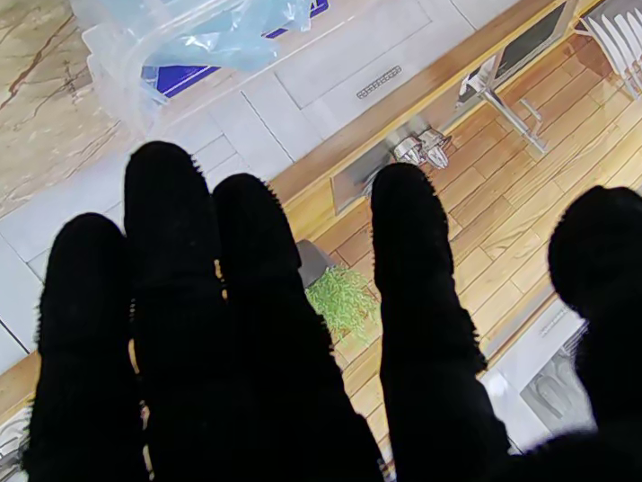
In the depth comparison of the spot at pixel (466, 181) and the plastic crate at (122, 29), the closer one is the plastic crate at (122, 29).
Measured from the camera, the spot at pixel (82, 79) is 33.5 centimetres away.
The camera is separated from the spot at pixel (487, 221) by 67.1 centimetres.
Comparing the spot at pixel (16, 325) and the spot at pixel (324, 111), the more distant object is the spot at pixel (324, 111).
